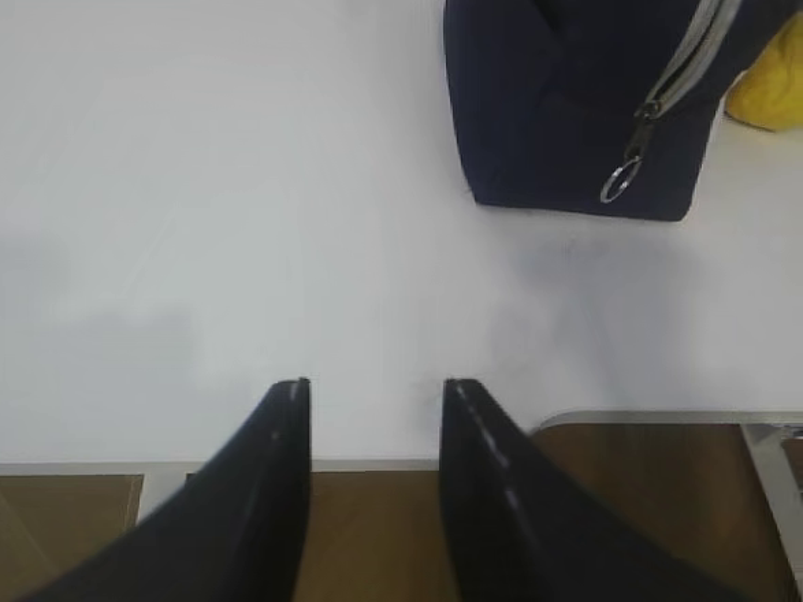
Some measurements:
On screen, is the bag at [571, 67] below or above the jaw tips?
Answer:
above
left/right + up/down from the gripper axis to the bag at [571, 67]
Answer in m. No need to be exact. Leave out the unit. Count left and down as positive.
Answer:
-0.09, -0.04
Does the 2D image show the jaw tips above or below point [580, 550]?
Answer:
above
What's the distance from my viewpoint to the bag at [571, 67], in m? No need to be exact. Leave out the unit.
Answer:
0.31
